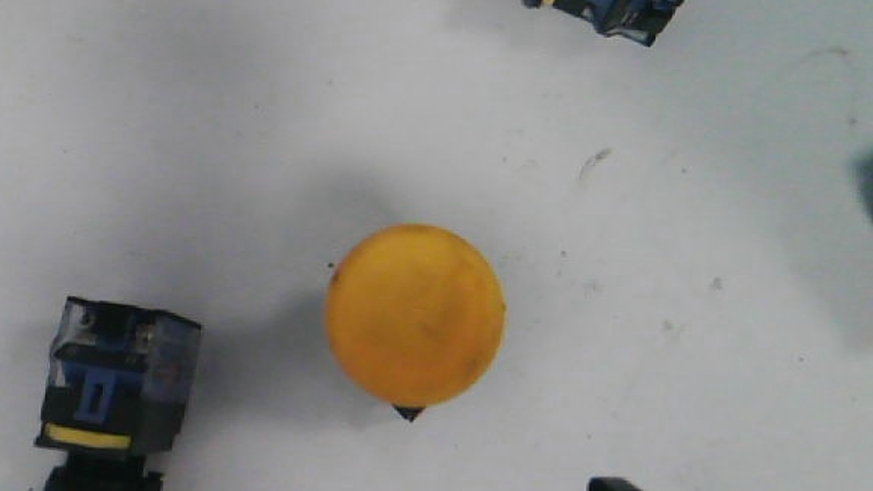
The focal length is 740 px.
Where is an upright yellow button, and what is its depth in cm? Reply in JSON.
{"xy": [416, 313], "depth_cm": 15.3}
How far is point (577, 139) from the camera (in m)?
0.245
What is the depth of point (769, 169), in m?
0.240
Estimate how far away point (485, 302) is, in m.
0.155
